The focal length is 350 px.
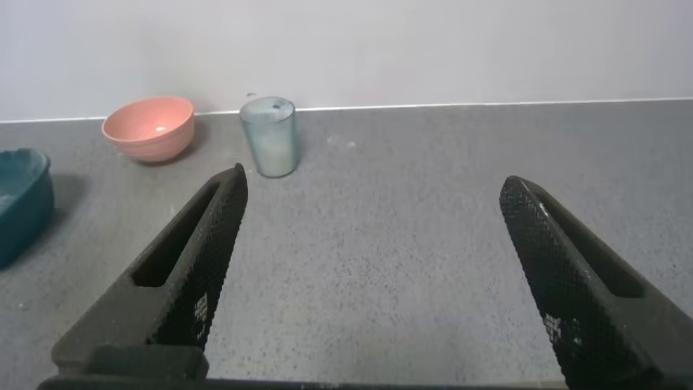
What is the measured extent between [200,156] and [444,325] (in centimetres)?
49.5

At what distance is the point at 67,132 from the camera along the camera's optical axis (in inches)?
27.75

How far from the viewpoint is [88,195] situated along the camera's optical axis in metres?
0.565

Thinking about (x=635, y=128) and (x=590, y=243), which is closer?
(x=590, y=243)

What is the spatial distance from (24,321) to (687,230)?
86.7cm

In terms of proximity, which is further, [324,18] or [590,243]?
[324,18]

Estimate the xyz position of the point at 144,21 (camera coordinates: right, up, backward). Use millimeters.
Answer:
(-359, 320, -626)

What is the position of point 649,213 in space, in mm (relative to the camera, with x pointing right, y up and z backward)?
(451, -22, -514)

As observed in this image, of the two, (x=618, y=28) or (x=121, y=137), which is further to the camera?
(x=618, y=28)

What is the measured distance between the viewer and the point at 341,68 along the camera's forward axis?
69.5 cm

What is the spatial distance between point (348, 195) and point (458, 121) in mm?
311

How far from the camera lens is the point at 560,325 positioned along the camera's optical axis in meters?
0.087

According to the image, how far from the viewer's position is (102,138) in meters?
0.686

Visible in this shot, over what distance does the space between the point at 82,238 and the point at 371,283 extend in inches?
16.35

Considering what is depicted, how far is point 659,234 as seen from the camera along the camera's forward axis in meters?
0.486

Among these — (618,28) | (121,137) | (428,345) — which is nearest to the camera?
(428,345)

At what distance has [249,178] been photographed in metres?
0.590

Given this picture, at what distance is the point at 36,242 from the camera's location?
0.495 metres

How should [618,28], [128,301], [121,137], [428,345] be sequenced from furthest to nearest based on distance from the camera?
[618,28] → [121,137] → [428,345] → [128,301]

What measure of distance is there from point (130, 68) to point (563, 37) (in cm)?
84.1

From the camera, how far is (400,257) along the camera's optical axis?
0.466m

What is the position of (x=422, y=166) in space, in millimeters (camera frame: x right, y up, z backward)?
(135, 56, -604)

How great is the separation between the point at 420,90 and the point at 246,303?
54.4cm
